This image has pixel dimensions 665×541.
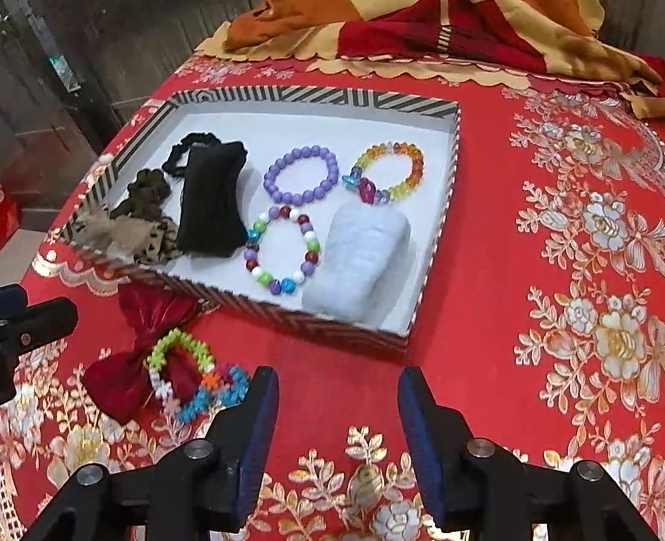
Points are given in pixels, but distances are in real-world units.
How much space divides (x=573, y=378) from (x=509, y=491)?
186mm

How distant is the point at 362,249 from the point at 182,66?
0.480m

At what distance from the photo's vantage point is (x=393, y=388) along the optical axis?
217mm

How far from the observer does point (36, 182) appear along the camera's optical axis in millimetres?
1473

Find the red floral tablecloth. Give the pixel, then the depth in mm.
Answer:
(601,277), 232 mm

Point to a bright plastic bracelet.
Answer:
[193,374]

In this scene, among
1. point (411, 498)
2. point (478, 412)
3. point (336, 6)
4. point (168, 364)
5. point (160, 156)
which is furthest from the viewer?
point (336, 6)

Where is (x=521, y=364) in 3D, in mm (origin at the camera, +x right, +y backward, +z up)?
(121, -211, -59)

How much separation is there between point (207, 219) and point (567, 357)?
274mm

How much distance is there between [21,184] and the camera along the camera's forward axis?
1.544m

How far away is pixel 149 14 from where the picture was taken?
0.700 meters

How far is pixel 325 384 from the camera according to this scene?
22.4 cm

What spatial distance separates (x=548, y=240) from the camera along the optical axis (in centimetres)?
25.6

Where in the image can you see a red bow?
(141, 356)

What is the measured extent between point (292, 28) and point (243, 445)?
21.67 inches

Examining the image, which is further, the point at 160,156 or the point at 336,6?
the point at 336,6

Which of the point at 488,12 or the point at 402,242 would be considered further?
the point at 488,12

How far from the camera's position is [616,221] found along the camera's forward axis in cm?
25.5

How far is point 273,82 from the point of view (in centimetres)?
43.1

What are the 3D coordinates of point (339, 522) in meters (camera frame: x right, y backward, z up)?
(0.004, -0.178, -0.143)
